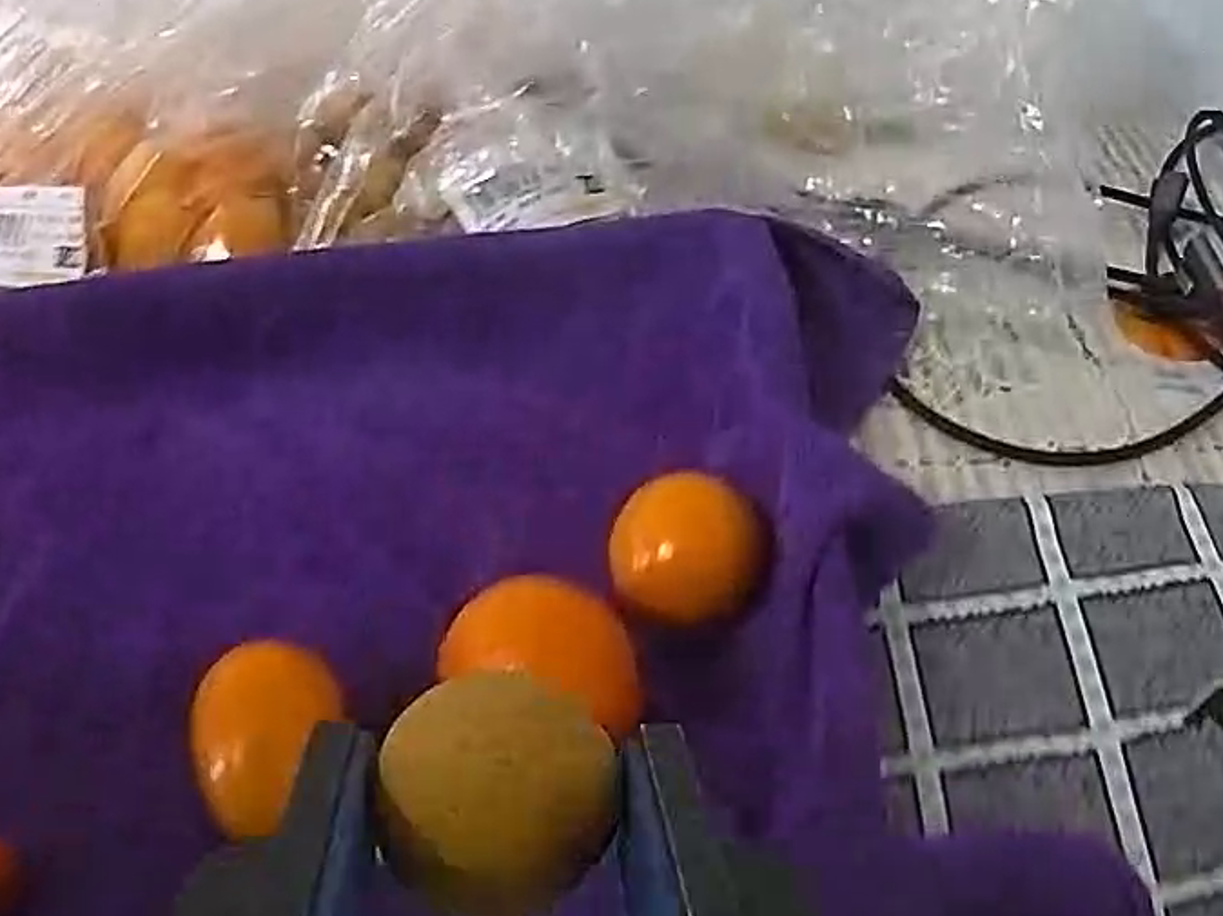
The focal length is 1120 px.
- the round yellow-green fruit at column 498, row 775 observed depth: 10.8 centimeters
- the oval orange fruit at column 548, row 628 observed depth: 20.7 centimeters
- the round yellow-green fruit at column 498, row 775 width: 2.6 centimeters
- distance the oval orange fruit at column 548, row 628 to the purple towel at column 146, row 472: 14.6 centimeters
